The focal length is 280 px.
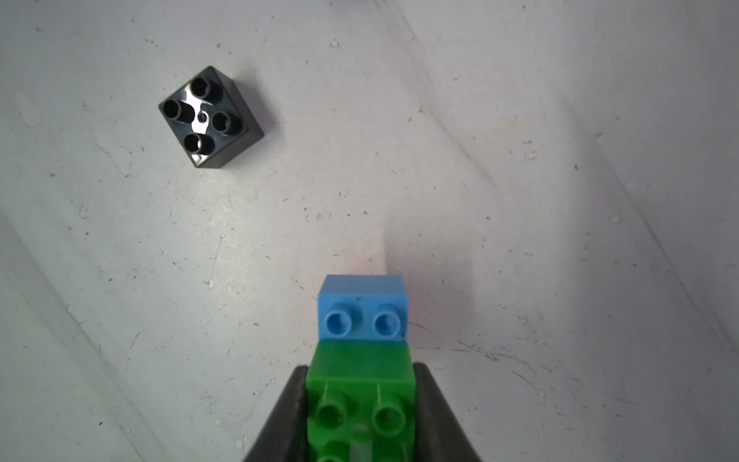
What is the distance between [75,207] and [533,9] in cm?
25.8

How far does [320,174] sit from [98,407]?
19.8cm

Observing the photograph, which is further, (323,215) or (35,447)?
(35,447)

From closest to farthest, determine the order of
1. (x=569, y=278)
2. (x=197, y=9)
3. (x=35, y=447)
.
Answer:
(x=197, y=9)
(x=569, y=278)
(x=35, y=447)

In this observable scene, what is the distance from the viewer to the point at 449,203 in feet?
0.488

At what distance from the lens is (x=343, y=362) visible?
0.270ft

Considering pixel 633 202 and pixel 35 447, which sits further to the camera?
pixel 35 447

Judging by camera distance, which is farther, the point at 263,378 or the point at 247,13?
the point at 263,378

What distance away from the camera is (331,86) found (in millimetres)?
138

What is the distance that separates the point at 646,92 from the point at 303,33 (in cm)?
16.9

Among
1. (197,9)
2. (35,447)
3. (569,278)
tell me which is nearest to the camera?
(197,9)

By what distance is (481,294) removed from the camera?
15.8cm

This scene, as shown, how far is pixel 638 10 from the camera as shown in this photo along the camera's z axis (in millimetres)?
133

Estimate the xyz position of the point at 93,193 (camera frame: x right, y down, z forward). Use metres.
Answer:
(-0.154, -0.019, 0.148)

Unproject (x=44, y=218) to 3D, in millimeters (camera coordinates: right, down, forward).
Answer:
(-186, -6, 150)

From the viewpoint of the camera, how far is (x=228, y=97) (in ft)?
0.399

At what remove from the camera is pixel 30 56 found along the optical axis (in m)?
0.135

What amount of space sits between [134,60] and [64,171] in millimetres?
70

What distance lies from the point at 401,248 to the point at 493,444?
0.126 m

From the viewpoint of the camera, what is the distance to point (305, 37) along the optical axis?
134 mm

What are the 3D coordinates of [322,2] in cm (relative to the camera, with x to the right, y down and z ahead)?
(-2.3, -10.3, 13.1)

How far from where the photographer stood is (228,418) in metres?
0.172

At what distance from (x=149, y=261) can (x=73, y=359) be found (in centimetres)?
8.2
